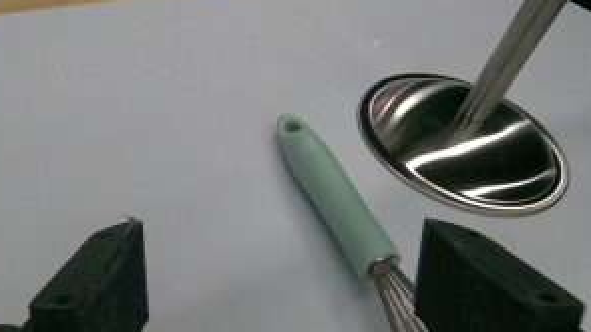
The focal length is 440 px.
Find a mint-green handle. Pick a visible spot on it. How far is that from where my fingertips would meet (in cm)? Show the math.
Where the fingertips would meet: at (274, 254), depth ≈ 11.4 cm
Mint-green handle: at (334, 196), depth ≈ 22.8 cm
Forward = object depth − fingertip depth = 22.8 − 11.4 = 11.4 cm
Right of the fingertips ≈ 4.1 cm
Down from the fingertips ≈ -2.3 cm
Distance = √(forward² + right² + down²) = √(11.4² + 4.1² + (-2.3)²) = 12.3 cm
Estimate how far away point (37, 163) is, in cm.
24.8
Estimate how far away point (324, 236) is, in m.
0.238
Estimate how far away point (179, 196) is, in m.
0.245
